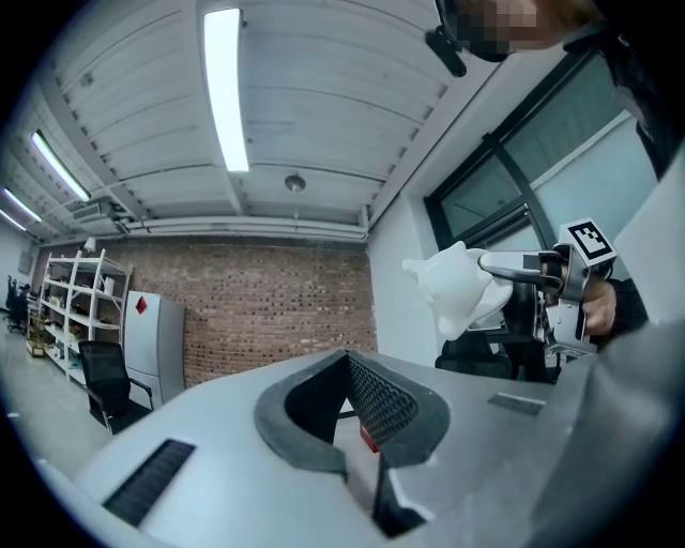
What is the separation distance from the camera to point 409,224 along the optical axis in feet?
5.037

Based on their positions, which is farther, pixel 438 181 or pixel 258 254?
pixel 258 254

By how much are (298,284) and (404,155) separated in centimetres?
189.9

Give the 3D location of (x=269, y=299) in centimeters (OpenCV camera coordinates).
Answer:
(-91.4, 34.1, 185.8)

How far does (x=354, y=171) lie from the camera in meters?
1.593

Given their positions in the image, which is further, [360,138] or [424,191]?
[424,191]

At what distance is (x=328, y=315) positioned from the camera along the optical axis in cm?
200.4

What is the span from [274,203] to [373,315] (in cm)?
200.5

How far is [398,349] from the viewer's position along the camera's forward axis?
5.280ft

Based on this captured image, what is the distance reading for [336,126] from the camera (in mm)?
1098

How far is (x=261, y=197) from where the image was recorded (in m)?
1.793

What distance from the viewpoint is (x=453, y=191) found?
1410 mm

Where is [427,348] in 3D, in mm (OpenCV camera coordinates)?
(715, 661, 1218)

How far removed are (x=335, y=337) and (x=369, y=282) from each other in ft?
2.993

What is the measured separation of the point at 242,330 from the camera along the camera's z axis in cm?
165.4

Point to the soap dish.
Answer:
(454,288)

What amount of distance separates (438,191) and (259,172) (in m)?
1.913

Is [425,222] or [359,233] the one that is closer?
[425,222]
